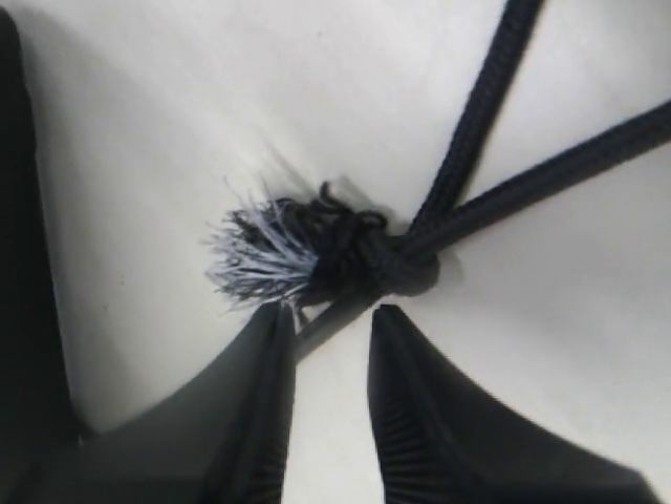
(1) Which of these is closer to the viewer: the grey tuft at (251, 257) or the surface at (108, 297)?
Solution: The grey tuft at (251, 257).
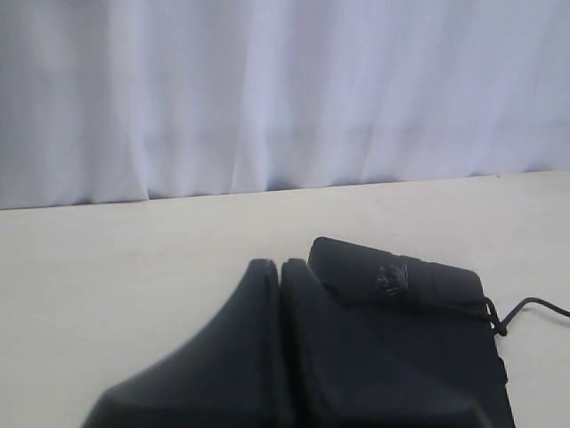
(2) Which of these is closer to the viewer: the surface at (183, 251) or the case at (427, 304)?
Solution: The case at (427, 304).
